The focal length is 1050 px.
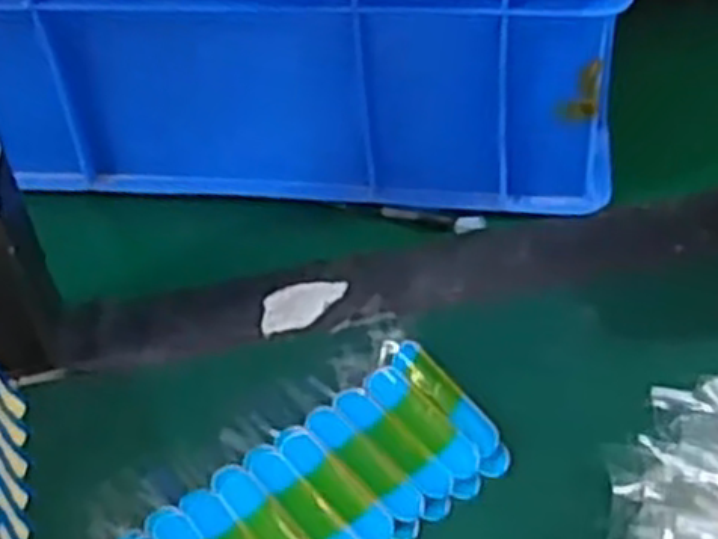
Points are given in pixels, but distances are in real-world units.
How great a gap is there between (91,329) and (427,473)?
18.1 cm

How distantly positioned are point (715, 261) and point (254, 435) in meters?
0.23

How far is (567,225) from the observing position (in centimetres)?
52.6

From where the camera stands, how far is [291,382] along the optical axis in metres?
0.47

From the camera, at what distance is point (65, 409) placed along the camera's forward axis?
0.47 meters

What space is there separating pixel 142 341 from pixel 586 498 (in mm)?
212

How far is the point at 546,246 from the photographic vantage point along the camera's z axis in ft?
1.70

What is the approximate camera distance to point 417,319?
49.3cm

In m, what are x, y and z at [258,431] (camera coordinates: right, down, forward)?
(-0.044, 0.068, 0.455)

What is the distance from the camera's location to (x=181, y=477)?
1.459 ft

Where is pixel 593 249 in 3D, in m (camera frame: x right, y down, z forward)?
(0.113, -0.011, 0.515)

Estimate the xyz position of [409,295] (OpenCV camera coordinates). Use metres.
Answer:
(0.023, 0.011, 0.503)

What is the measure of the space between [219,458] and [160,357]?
66mm

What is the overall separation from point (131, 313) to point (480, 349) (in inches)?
6.64

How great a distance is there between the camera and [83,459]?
1.496 feet

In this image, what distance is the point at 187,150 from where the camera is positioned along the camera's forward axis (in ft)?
1.83

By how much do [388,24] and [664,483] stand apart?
0.22m

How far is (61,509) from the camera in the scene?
1.438 feet
